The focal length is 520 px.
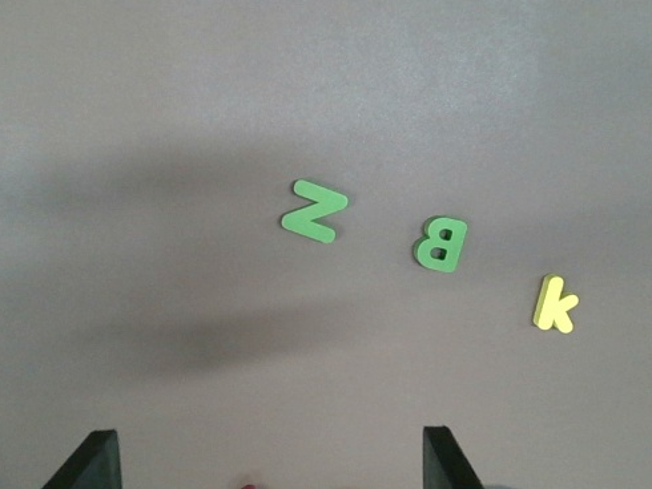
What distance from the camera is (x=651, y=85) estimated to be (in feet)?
0.98

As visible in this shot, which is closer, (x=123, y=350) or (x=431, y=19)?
(x=431, y=19)

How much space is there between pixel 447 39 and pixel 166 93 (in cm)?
15.6

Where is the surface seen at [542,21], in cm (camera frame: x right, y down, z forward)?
(11.9, -12.3, 28.7)

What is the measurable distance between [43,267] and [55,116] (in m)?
0.09

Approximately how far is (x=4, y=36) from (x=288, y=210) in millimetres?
176

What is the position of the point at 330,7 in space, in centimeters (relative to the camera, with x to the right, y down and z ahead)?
(0.2, -12.7, 27.6)

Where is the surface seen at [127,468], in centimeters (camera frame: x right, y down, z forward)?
(-12.6, 14.2, 31.8)

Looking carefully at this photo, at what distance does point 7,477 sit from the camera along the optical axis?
1.028 ft

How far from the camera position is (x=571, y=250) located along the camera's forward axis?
31.4cm

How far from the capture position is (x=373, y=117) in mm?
289

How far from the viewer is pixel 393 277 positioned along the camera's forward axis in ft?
1.01

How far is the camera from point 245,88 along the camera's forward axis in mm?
280

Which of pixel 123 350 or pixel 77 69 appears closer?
pixel 77 69

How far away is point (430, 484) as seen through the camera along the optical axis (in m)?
0.14

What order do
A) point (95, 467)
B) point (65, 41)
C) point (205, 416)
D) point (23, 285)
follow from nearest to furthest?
point (95, 467), point (65, 41), point (23, 285), point (205, 416)

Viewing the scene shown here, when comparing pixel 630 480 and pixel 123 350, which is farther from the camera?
pixel 630 480

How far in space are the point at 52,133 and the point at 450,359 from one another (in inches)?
10.51

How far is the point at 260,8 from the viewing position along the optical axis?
0.27 meters

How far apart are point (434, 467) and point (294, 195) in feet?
0.61

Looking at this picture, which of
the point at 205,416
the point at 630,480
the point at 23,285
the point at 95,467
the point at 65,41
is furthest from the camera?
the point at 630,480

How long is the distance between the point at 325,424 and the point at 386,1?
0.823ft

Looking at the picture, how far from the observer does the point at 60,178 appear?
0.28m
